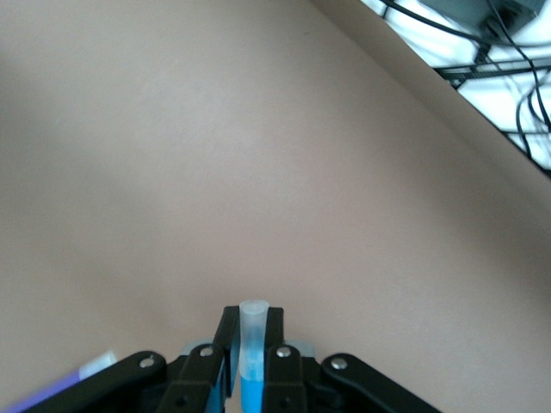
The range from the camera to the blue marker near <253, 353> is 15.1 cm.
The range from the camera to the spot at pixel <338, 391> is 10.2 cm.
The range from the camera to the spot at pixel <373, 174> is 38.5 cm.
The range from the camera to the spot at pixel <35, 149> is 37.3 cm.
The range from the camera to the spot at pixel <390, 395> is 9.5 cm.
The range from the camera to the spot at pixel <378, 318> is 37.5 cm.
